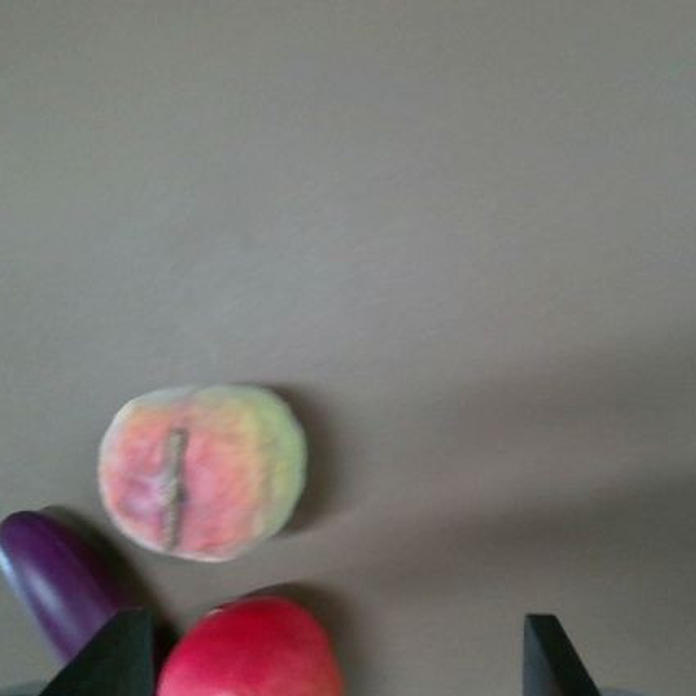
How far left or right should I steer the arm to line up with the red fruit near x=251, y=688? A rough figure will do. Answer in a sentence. To line the gripper up with the red fruit near x=251, y=688, it needs to move 4 cm to the left.
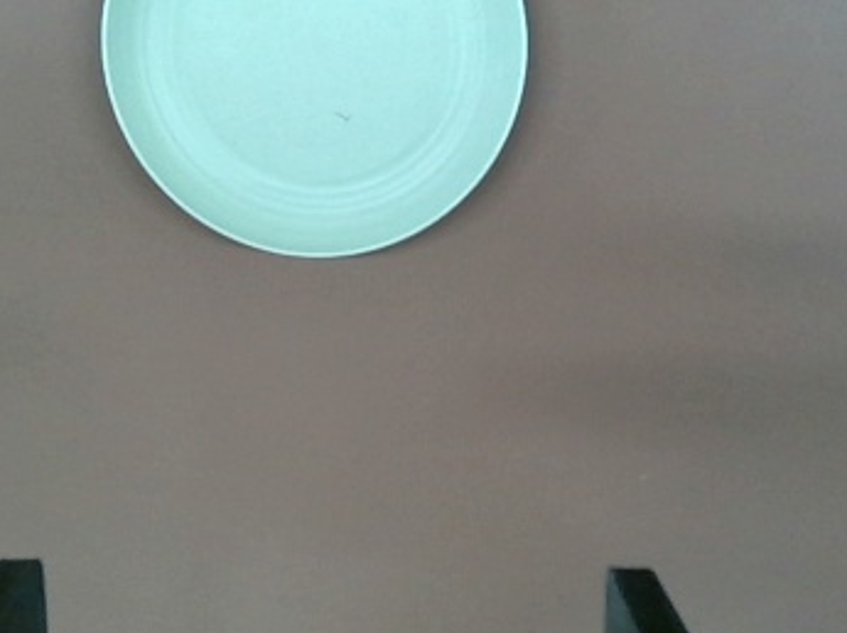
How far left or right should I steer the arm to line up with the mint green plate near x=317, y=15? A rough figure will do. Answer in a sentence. To line the gripper up with the mint green plate near x=317, y=15, it needs to move 3 cm to the left.
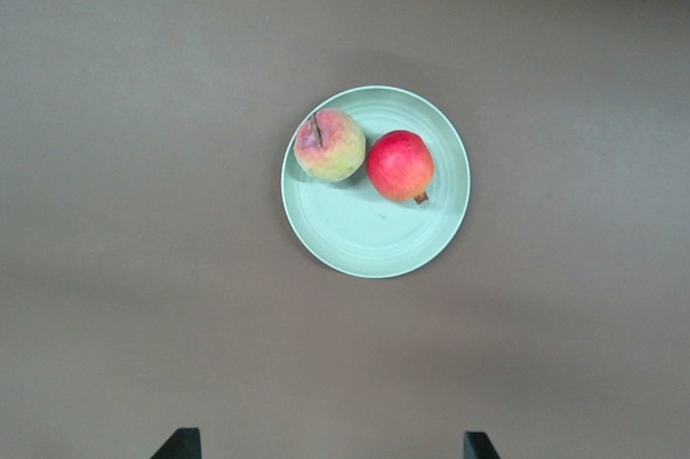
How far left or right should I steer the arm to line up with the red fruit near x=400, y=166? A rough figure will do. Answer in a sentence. To line the gripper up with the red fruit near x=400, y=166, it needs to move 5 cm to the right.
